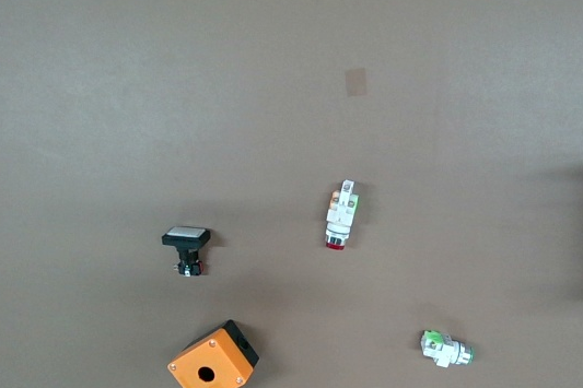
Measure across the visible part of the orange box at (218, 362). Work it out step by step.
Real span: about 9.5 cm
Edge pixels: (183, 387), (247, 343)
Span in pixels = sqrt((247 - 183)^2 + (387 - 343)^2) = 78 px
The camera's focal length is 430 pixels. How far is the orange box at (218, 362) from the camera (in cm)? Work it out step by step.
Distance = focal length * real span / span in pixels = 430 * 9.5 / 78 = 52.4 cm
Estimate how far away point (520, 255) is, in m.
0.523
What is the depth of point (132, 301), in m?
0.579
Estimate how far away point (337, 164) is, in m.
0.512
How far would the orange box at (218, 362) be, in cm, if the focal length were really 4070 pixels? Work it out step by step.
Distance = focal length * real span / span in pixels = 4070 * 9.5 / 78 = 495.7 cm
